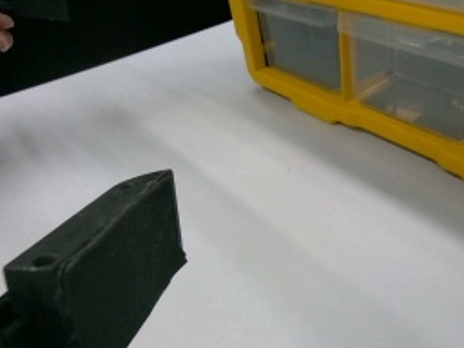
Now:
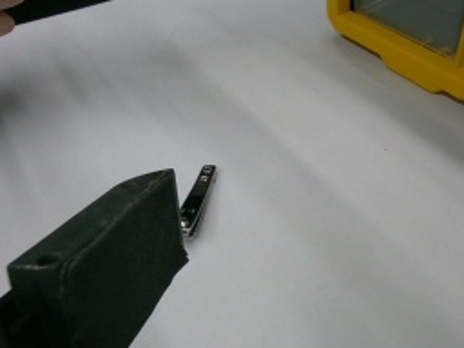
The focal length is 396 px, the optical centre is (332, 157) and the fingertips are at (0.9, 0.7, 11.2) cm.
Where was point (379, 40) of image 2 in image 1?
[289, 87]
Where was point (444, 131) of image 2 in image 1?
[337, 151]
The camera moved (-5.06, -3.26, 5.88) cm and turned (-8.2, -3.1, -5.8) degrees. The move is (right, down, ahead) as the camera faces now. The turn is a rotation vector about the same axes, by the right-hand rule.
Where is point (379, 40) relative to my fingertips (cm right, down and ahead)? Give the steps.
In image 1: (289, 87)
Lens distortion: small
With the camera's turn undone = (289, 87) rotated by (8.2, 3.1, 5.8) degrees = (320, 24)
Disparity in x = 320 - 379 = -59 px
Pixels from centre = 320 - 332 = -12 px
Depth = (focal length * move right - pixels from centre * move ahead) / disparity = (396 * (-5.06) - (-12) * 5.88) / (-59) = (-2003.76 - (-70.56)) / (-59) = -1933.2 / (-59) = 32.8 cm
Right of the camera = (x - centre x) * depth / focal length = (379 - 332) * 32.8 / 396 = 3.9 cm
Down from the camera = (y - centre y) * depth / focal length = (40 - 157) * 32.8 / 396 = -9.7 cm
Offset = (right, down, depth) - fingertips = (3.9, -9.7, 32.8) - (0.9, 0.7, 11.2) = (3.0, -10.4, 21.6) cm
Would the fingertips close on that exact spot? no
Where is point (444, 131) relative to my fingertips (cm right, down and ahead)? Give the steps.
In image 1: (337, 151)
Lens distortion: small
With the camera's turn undone = (337, 151) rotated by (8.2, 3.1, 5.8) degrees = (362, 95)
Disparity in x = 362 - 444 = -82 px
Pixels from centre = 362 - 332 = 30 px
Depth = (focal length * move right - pixels from centre * move ahead) / disparity = (396 * (-5.06) - 30 * 5.88) / (-82) = (-2003.76 - 176.4) / (-82) = -2180.16 / (-82) = 26.6 cm
Right of the camera = (x - centre x) * depth / focal length = (444 - 332) * 26.6 / 396 = 7.5 cm
Down from the camera = (y - centre y) * depth / focal length = (131 - 157) * 26.6 / 396 = -1.7 cm
Offset = (right, down, depth) - fingertips = (7.5, -1.7, 26.6) - (0.9, 0.7, 11.2) = (6.6, -2.4, 15.4) cm
Would the fingertips close on that exact spot? no
